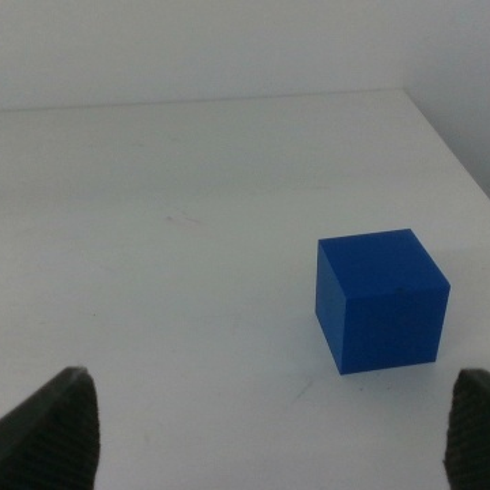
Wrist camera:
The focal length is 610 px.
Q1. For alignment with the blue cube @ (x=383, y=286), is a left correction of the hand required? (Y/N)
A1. N

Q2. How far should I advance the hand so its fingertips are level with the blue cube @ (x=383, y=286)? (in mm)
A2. 162 mm ahead.

